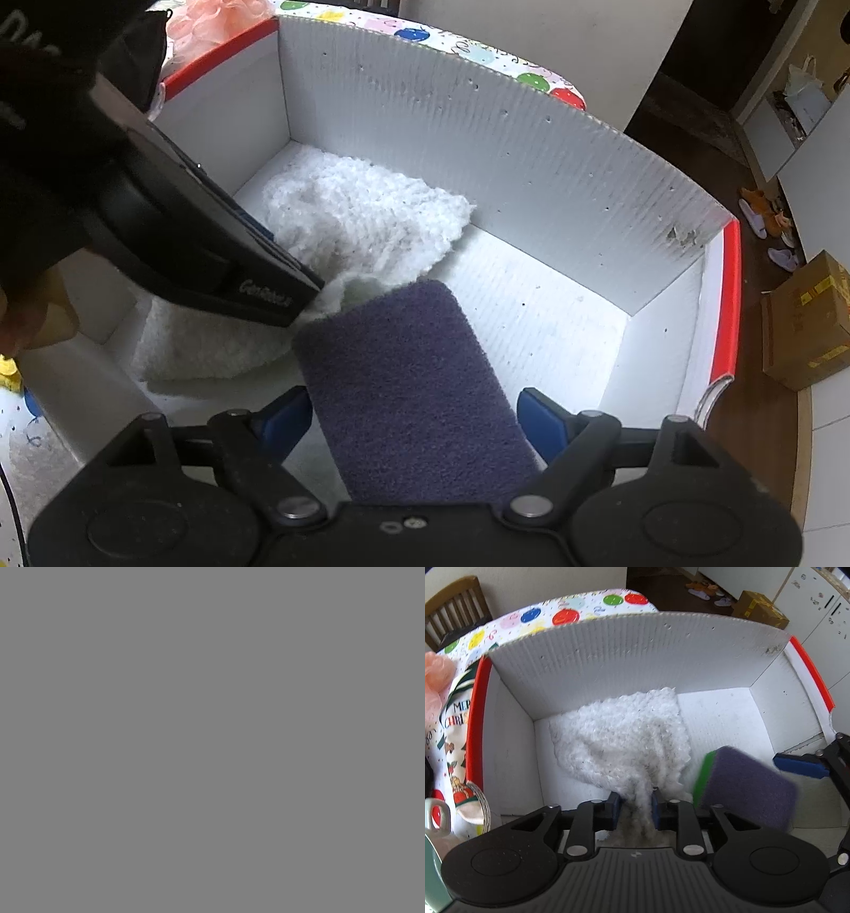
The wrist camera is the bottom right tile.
The box at 637,655 and the white fluffy cloth at 621,737: which is further from the camera?
a. the white fluffy cloth
b. the box
a
What depth does the camera see the spot at 794,825 at?
a. 80mm
b. 166mm
b
Depth of the spot at 539,713 from the viewer?
a. 255mm
b. 181mm
b
Could you estimate how far the spot at 554,837 is from the camera?
a. 34mm
b. 75mm
b
What's the depth to the spot at 540,635?
a. 103mm
b. 179mm
a
Range to the spot at 663,581?
a. 2435mm
b. 1596mm
b
how far away is the spot at 699,719 from the camera in this shot
a. 102mm
b. 437mm
c. 211mm
c
